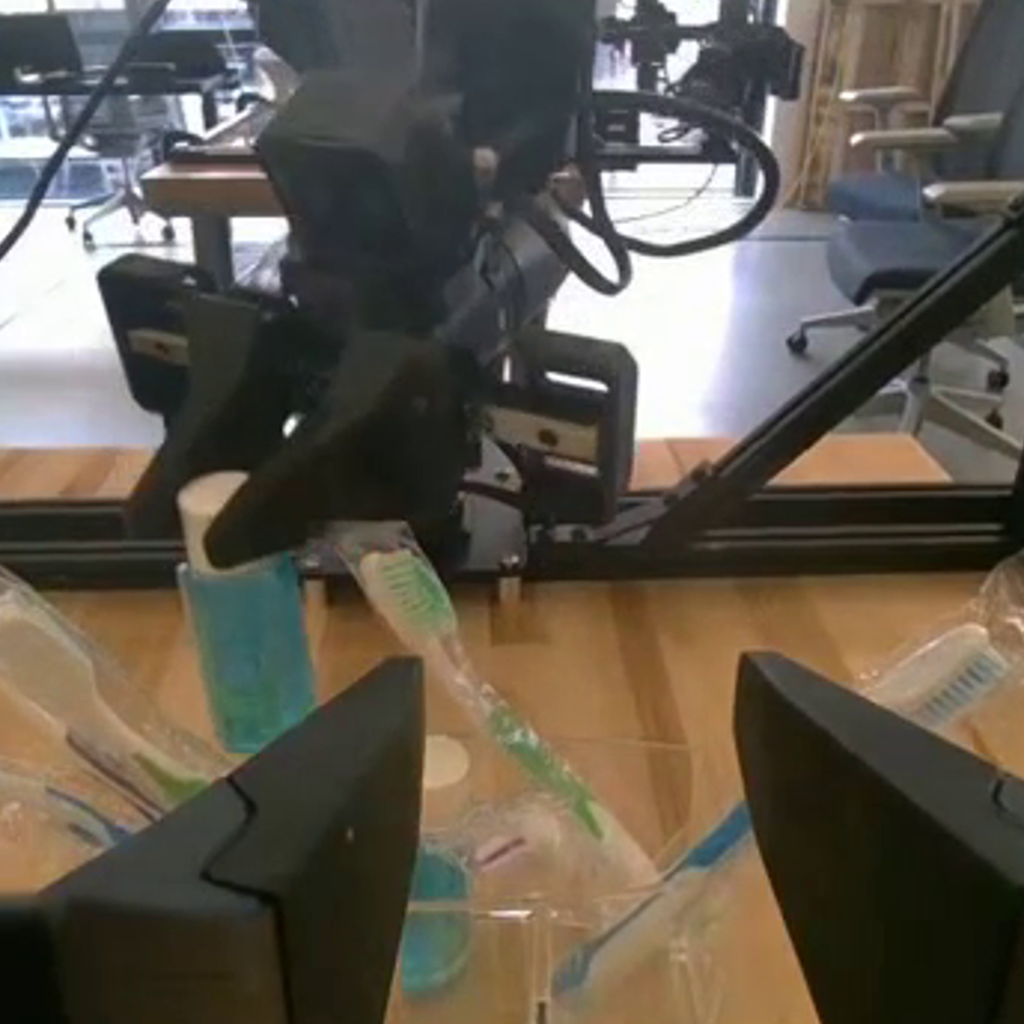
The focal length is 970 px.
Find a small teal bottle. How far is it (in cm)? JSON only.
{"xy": [242, 602], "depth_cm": 25.5}
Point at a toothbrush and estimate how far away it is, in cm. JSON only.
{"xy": [394, 573], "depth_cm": 24.6}
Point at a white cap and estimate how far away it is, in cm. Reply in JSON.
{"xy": [209, 489], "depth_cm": 25.7}
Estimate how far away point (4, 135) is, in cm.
393.1
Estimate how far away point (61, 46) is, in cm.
343.0
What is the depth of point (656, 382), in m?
2.86
